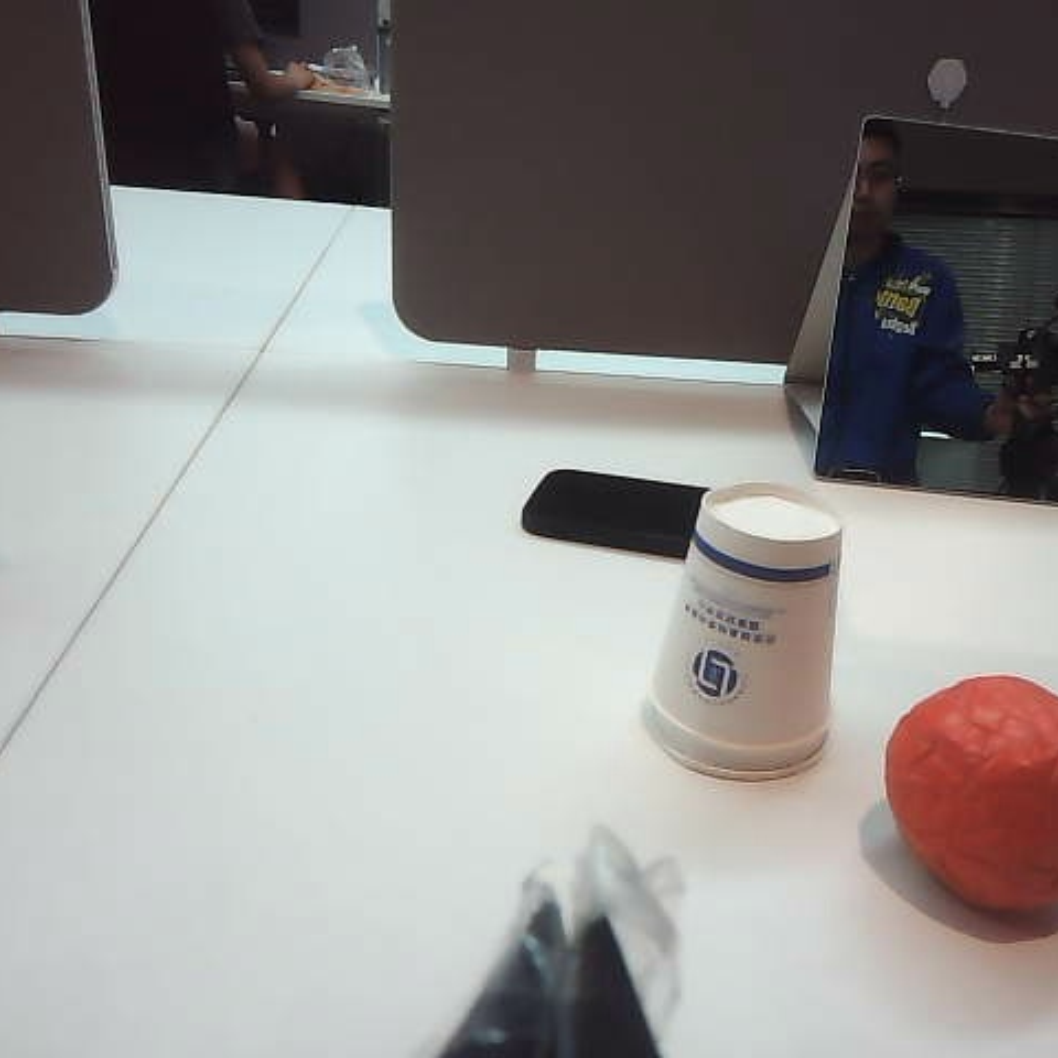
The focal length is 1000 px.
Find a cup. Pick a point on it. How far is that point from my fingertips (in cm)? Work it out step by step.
Where the fingertips would meet: at (566, 933), depth ≈ 9.5 cm
Cup: at (748, 635), depth ≈ 36.3 cm
Ahead = object depth − fingertip depth = 36.3 − 9.5 = 26.8 cm
Right of the fingertips ≈ 4.0 cm
Down from the fingertips ≈ 0.0 cm
Total distance = √(ahead² + right² + down²) = √(26.8² + 4.0² + 0.0²) = 27.1 cm
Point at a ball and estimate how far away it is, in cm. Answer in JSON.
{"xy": [1006, 787], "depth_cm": 30.5}
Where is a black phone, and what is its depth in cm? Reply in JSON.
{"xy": [611, 512], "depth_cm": 56.5}
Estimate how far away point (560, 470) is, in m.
0.611
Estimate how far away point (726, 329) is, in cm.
82.8
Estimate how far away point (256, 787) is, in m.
0.348
